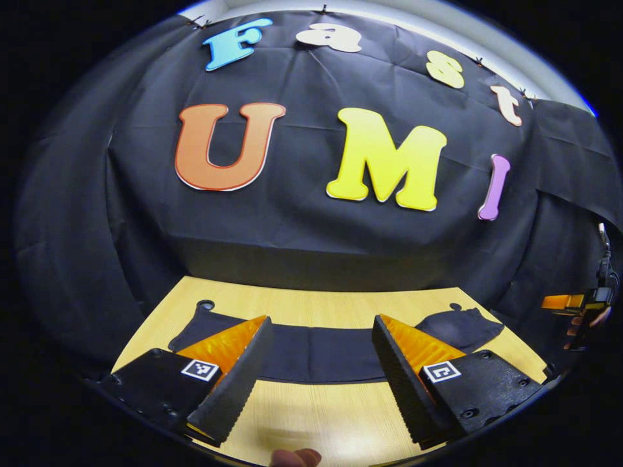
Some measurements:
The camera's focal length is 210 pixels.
Between point (357, 122) and the cuffs near (201, 325), the object deeper in the scene is point (357, 122).
Judging by eye, the wide waist near (463, 327) is 0.427 m from the camera.
Measured from the camera, point (206, 268) is 0.611 m away.
The range from the camera to point (244, 382) is 0.077 m.
In this image, the depth of point (485, 319) is roughly 0.475 m.
The cuffs near (201, 325) and the wide waist near (463, 327) sit about 0.709 m from each other.
